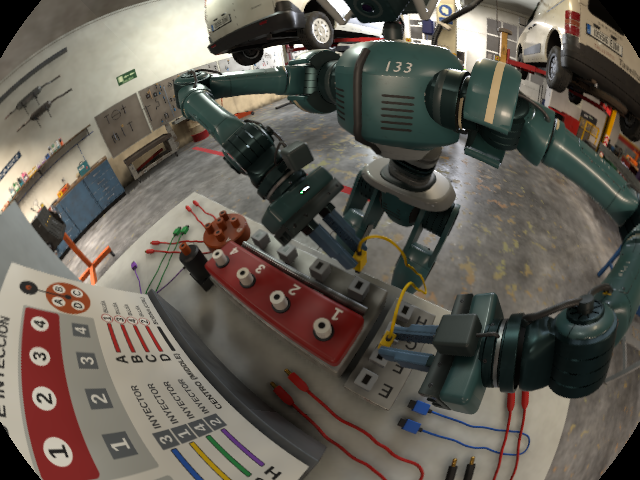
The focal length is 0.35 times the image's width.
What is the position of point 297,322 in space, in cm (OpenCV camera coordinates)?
(-3.3, 12.1, 30.8)

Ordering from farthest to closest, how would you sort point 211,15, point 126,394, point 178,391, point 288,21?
1. point 211,15
2. point 288,21
3. point 178,391
4. point 126,394

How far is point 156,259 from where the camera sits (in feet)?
1.91

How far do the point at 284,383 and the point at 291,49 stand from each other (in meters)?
5.31

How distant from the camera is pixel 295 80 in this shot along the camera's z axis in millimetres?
430

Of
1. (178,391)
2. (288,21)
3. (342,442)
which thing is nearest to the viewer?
(178,391)

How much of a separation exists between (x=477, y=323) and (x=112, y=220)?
4254 millimetres

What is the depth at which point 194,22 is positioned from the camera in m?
2.70

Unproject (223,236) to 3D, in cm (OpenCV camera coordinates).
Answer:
(-22.0, -0.8, 47.2)

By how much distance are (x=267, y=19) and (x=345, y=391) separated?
319.0cm

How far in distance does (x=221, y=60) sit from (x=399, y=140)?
239.95 inches

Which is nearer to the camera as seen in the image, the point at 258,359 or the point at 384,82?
the point at 384,82

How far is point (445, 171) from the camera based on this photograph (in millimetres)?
2155

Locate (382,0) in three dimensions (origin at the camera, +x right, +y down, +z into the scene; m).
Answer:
(0.097, -0.371, 0.187)

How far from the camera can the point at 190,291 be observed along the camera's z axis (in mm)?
488

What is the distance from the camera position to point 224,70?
4061mm

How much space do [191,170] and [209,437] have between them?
12.155 ft

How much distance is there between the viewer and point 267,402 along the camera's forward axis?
30.8cm

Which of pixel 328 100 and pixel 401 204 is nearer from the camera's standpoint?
pixel 328 100

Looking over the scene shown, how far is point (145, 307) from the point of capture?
308mm

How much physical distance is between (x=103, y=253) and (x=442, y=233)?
10.133 feet

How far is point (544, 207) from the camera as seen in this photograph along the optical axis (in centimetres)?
159.7

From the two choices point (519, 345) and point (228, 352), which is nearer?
point (519, 345)
